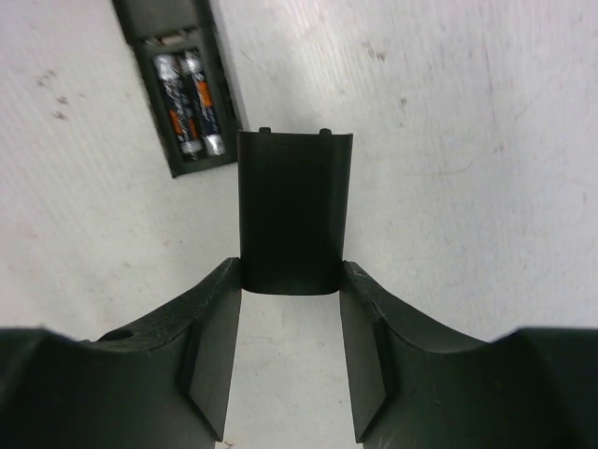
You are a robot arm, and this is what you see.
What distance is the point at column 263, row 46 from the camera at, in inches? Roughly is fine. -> 7 inches, roughly.
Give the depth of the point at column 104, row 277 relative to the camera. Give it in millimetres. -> 205 millimetres, roughly.
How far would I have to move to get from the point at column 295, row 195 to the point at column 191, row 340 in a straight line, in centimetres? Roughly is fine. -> Close to 7 centimetres.
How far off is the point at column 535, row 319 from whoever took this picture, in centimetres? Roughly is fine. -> Roughly 23 centimetres.
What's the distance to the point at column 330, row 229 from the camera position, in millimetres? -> The point at column 330, row 229 sits about 135 millimetres away.
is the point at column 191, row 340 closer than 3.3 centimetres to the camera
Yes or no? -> no
